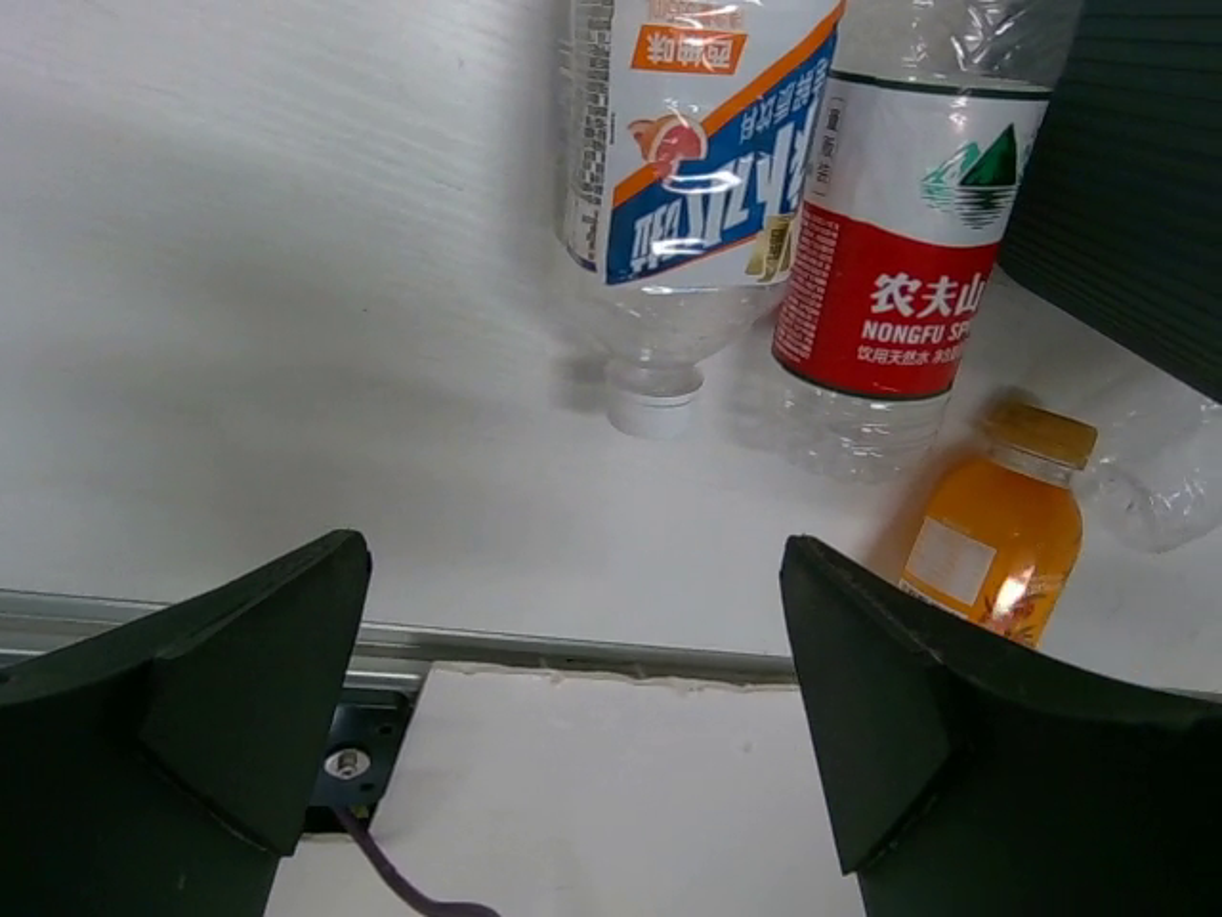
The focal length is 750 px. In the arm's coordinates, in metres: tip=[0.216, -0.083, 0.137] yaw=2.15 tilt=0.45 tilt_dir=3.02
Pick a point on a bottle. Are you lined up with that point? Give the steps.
Bottle: pixel (999, 543)
Where the gripper would land: (472, 327)
Error right in the image ≈ 0.209 m
Error up in the image ≈ -0.104 m
Image right, in the arm's axes = (cos(yaw), sin(yaw)) = (cos(2.15), sin(2.15)) = (-0.547, 0.837)
Image up, in the arm's axes = (-sin(yaw), cos(yaw)) = (-0.837, -0.547)
Move = error right × image right + error up × image up = 0.209 × (-0.547, 0.837) + (-0.104) × (-0.837, -0.547) = (-0.027, 0.232) m
New position = tip + move = (0.216, -0.083) + (-0.027, 0.232) = (0.189, 0.149) m
Length of the move = √((-0.027)² + 0.232²) = 0.234 m
Lined up (within 0.02 m)? 0.234 ≥ 0.02, so no
